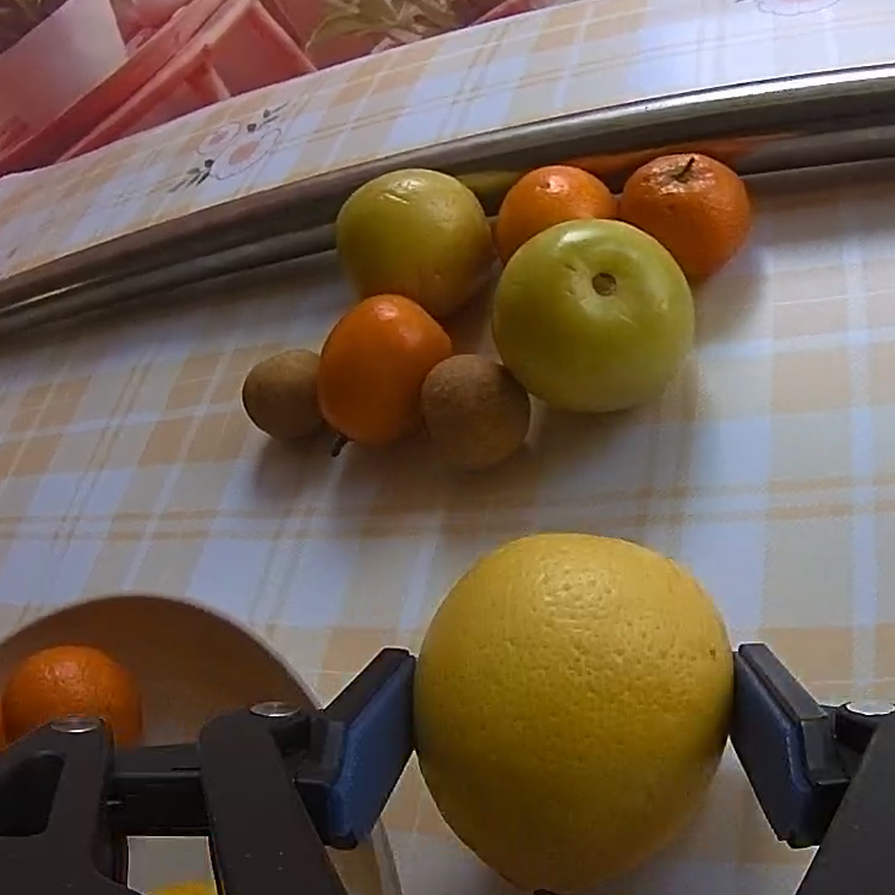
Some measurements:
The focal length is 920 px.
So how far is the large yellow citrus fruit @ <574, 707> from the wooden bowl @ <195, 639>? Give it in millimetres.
130 millimetres
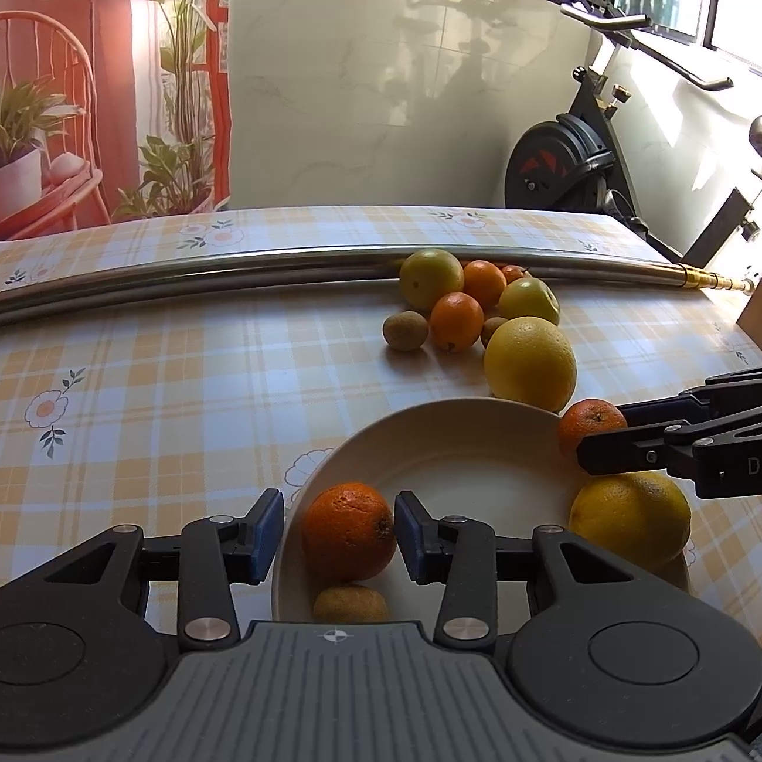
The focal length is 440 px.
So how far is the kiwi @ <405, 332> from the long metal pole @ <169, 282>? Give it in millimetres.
172 millimetres
